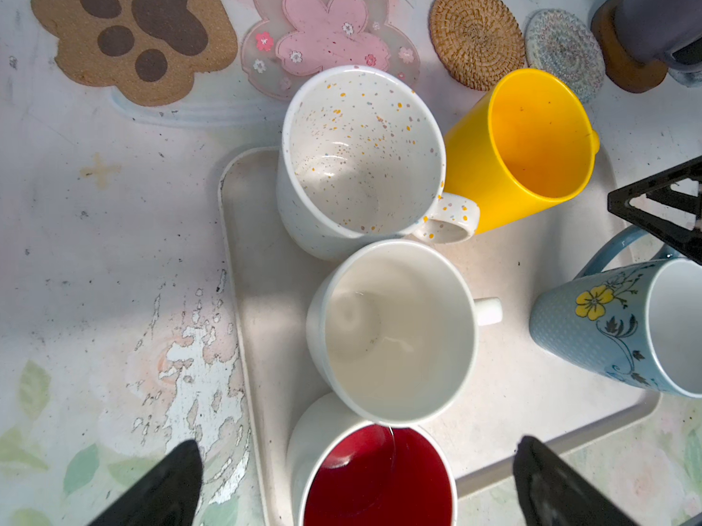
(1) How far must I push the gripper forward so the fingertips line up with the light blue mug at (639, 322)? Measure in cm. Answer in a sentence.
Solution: The along-axis distance from the fingertips to the light blue mug at (639, 322) works out to 8.9cm.
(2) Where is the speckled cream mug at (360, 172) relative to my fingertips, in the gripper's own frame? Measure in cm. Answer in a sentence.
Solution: In the end effector's own frame, reaching the speckled cream mug at (360, 172) takes a move of 0.1cm to the right, 3.0cm up and 19.2cm forward.
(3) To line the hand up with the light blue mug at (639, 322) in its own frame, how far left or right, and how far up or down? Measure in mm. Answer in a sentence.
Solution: To center the light blue mug at (639, 322) on the tool axis, the gripper moves 165mm to the right and 28mm down.
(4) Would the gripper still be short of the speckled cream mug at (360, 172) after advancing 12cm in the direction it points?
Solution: Yes
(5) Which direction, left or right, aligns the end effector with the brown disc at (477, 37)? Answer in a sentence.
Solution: With respect to the fingers, the brown disc at (477, 37) is located on the right.
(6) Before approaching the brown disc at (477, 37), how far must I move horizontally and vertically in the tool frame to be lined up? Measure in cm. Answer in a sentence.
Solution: In the gripper's own frame, pointing the fingers straight at the brown disc at (477, 37) calls for a shift of 11.8cm to the right and 12.8cm up.
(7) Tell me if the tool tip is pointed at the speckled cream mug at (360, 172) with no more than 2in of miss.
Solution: Yes
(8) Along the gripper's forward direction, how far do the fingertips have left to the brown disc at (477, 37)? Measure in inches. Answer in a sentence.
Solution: Along the gripper's pointing direction, the brown disc at (477, 37) lies ahead of the fingertips by 12.3in.
